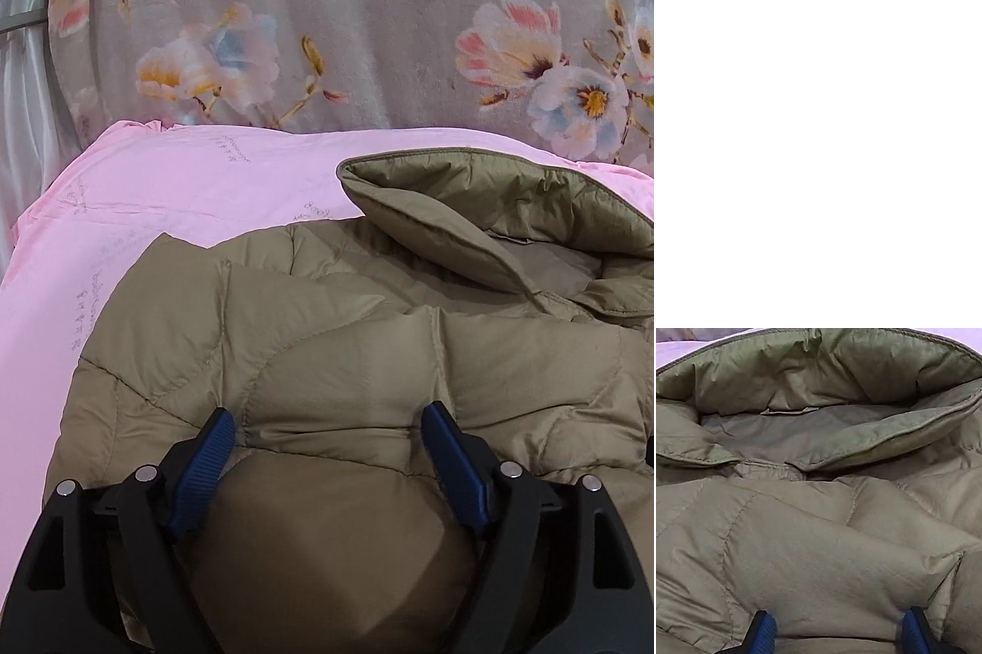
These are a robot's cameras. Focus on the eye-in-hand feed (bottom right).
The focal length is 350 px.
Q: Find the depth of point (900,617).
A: Roughly 11.0cm
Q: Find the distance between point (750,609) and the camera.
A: Roughly 11.8cm
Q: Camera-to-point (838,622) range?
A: Roughly 11.1cm
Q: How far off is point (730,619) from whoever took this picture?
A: Roughly 11.5cm
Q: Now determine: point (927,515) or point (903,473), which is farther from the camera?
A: Point (903,473)
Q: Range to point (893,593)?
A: Roughly 11.1cm
